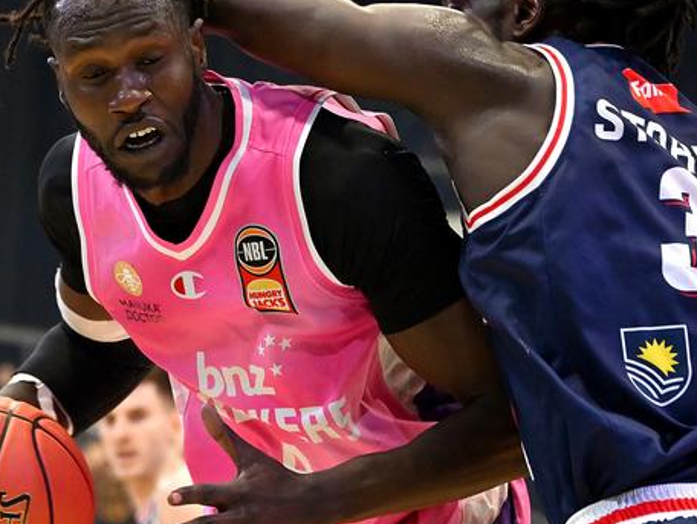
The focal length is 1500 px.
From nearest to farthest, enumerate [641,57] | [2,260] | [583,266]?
[583,266]
[641,57]
[2,260]

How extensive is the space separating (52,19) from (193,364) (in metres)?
0.69

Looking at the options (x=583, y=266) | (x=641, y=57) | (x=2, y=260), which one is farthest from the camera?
(x=2, y=260)

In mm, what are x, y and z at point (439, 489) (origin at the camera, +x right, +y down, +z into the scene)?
(156, 391, 2587)

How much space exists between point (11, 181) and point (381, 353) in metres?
7.84

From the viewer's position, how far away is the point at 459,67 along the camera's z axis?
2.46 m

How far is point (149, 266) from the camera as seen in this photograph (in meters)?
2.75

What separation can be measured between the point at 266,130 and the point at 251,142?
1.6 inches

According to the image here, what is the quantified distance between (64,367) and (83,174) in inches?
22.2

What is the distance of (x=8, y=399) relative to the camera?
2.96m

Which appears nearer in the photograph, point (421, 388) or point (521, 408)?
point (521, 408)

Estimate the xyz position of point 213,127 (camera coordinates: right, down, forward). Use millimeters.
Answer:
(-242, -241, 2683)

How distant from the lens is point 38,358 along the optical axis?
3.26m

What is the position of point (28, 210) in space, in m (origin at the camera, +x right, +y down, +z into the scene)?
(-2.18, -0.35, 10.18)

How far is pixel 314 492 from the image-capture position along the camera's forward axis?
2430 millimetres

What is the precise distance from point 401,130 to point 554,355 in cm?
665

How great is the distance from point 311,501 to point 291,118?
702mm

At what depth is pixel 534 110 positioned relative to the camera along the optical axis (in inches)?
96.9

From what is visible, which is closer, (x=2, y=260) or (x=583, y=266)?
(x=583, y=266)

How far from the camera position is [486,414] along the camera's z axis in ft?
8.47

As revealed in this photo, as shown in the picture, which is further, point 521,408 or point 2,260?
point 2,260

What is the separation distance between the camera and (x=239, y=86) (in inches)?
110

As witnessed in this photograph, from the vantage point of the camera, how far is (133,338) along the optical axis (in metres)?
2.92
